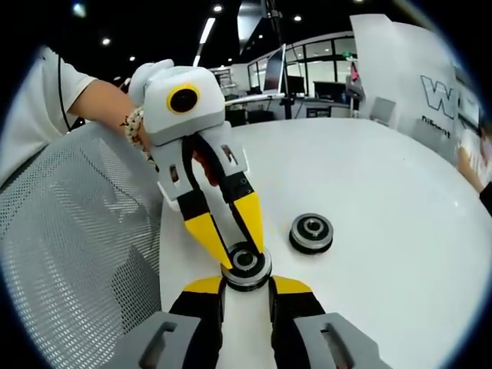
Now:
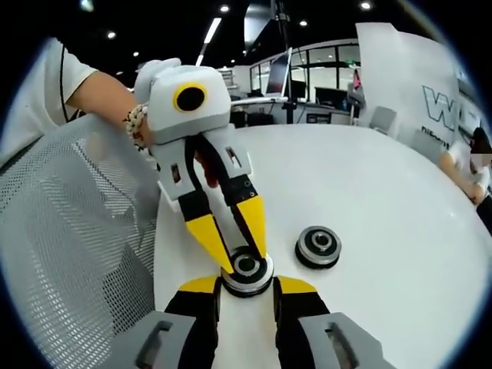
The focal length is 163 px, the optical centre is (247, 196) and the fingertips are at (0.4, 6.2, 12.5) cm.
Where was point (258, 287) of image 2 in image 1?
[256, 281]
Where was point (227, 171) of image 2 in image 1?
[223, 169]
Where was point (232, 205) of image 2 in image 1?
[230, 203]
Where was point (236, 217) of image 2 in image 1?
[234, 214]
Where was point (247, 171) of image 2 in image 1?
[243, 168]
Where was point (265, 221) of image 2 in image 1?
[262, 218]
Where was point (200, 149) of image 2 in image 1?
[198, 149]
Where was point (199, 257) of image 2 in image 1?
[201, 255]
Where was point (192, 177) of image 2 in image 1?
[190, 176]
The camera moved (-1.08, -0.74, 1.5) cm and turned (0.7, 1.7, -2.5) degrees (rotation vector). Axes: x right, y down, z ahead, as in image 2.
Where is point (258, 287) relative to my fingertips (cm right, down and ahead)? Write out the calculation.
Match in image 1: (256, 281)
Lens distortion: too large to triangulate
Depth: about 10.5 cm
Right of the camera: about 0.8 cm
Down from the camera: about 6.6 cm
Offset = (right, down, depth) - fingertips = (0.8, 6.6, 10.5) - (0.4, 6.2, 12.5) = (0.4, 0.4, -2.0) cm
Would the fingertips close on that exact spot? yes
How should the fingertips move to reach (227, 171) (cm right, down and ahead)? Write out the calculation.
Match in image 1: (223, 169)
Lens distortion: small
Corrected for the turn = (223, 169) rotated by (-0.7, -1.7, 2.5) degrees = (219, 170)
Shift in x = 219 - 227 = -8 px, too small to triangulate
Depth: about 13.5 cm
Right of the camera = (x - centre x) * depth / focal length = (227 - 247) * 13.5 / 163 = -1.7 cm
Down from the camera = (y - centre y) * depth / focal length = (171 - 196) * 13.5 / 163 = -2.1 cm
Offset = (right, down, depth) - fingertips = (-1.7, -2.1, 13.5) - (0.4, 6.2, 12.5) = (-2.1, -8.3, 1.0) cm
Would the fingertips close on that exact spot? no
